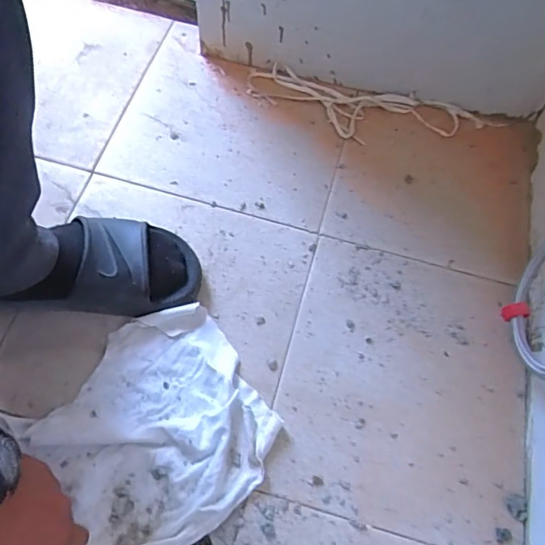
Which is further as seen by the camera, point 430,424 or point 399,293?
point 399,293

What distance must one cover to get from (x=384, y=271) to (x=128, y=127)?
397 millimetres

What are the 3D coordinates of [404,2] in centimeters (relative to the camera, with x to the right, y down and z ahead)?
(16.3, -33.4, 60.0)

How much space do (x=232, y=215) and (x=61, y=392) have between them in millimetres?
283

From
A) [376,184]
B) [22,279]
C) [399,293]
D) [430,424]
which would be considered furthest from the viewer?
[376,184]

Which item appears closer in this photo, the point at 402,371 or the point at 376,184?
the point at 402,371

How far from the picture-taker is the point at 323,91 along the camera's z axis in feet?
2.35

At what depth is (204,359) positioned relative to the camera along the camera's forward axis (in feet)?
1.72

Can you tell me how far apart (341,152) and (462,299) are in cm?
25.5

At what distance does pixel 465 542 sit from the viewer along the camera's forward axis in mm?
475

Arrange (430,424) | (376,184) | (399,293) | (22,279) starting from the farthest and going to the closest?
(376,184)
(399,293)
(430,424)
(22,279)

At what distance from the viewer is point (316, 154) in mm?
666

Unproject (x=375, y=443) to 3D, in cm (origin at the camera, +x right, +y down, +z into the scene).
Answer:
(10.7, 17.9, 50.6)

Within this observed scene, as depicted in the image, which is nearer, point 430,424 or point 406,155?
point 430,424

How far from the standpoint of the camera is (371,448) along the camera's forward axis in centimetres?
50.4

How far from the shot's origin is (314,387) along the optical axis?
52.8cm

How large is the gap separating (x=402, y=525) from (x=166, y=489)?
23.5 cm

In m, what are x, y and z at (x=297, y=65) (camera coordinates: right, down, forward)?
(0.037, -0.305, 0.714)

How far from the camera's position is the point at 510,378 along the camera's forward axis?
1.793ft

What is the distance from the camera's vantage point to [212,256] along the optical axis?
0.59m

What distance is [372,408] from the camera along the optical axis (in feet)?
1.71

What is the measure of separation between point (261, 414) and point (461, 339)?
247 mm

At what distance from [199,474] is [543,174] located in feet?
1.92
